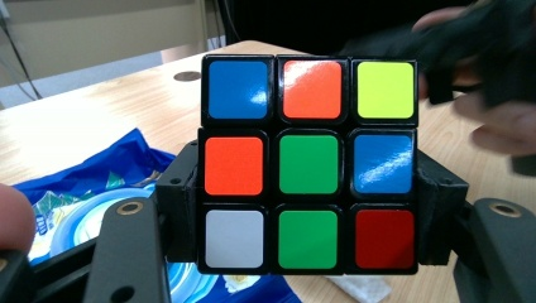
Q1. Estimate the camera-relative 3D coordinates of the blue wet-wipe packet. Units: centimeters. Axes: x right, y down, z forward.
A1. (-15.5, 3.5, 21.4)

